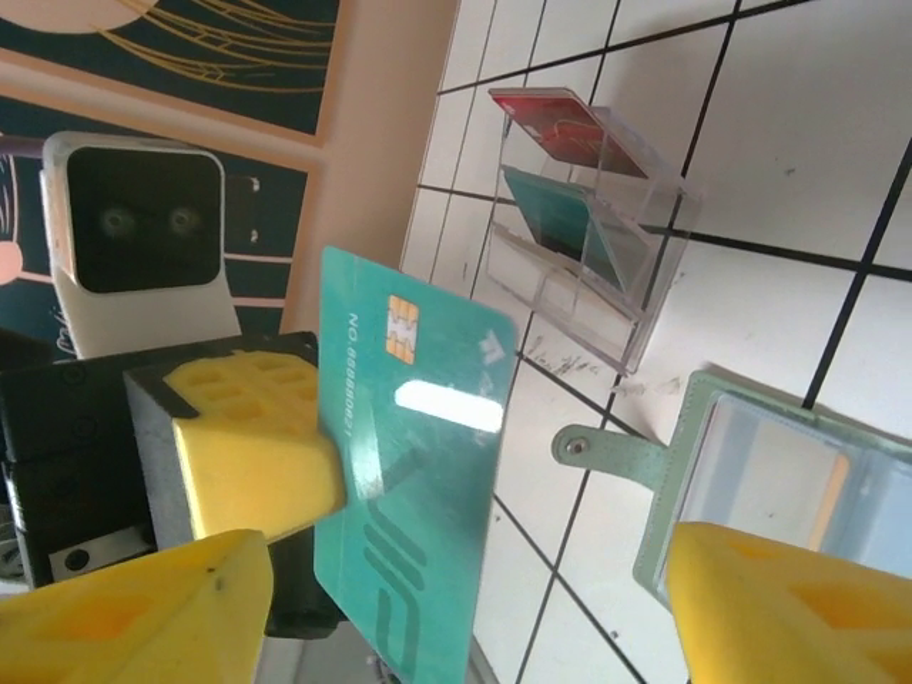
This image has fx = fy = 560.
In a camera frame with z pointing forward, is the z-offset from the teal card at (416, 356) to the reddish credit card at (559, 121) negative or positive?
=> positive
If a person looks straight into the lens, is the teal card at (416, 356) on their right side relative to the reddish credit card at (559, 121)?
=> yes
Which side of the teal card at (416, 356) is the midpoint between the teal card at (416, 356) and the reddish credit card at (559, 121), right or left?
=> right
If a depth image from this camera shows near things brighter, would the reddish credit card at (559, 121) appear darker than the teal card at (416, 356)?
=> yes
